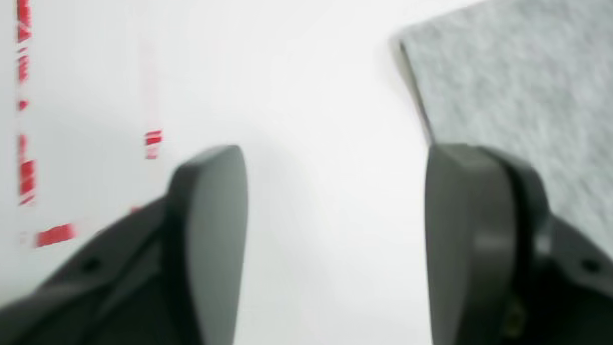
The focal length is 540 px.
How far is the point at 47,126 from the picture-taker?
288 millimetres

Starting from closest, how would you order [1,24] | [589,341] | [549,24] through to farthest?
[589,341] → [549,24] → [1,24]

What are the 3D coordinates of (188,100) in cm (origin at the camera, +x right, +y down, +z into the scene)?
(-5.4, -3.3, 25.9)

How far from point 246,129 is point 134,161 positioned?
58 mm

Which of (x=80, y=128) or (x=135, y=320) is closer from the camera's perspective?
(x=135, y=320)

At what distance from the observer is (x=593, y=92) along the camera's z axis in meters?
0.190

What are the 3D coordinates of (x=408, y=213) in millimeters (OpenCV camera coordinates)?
(39, 15, 200)

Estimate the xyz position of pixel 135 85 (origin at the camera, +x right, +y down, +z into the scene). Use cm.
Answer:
(-8.2, -4.1, 27.4)

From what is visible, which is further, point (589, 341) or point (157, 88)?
point (157, 88)

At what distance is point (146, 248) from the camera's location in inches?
3.56

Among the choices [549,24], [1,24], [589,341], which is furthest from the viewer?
[1,24]

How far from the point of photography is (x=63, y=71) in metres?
0.297

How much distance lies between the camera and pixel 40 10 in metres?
0.320

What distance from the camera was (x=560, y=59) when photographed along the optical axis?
199mm

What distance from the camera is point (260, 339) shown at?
20.5 centimetres

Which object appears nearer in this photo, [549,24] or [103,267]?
[103,267]

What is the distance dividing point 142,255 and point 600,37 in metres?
0.184

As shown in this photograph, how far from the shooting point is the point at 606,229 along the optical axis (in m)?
0.171

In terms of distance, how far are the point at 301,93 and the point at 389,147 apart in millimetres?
49

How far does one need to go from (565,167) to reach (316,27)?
12.3 centimetres

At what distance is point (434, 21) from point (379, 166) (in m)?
0.065

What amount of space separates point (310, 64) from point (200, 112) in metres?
0.055

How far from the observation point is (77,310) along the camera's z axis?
0.240ft
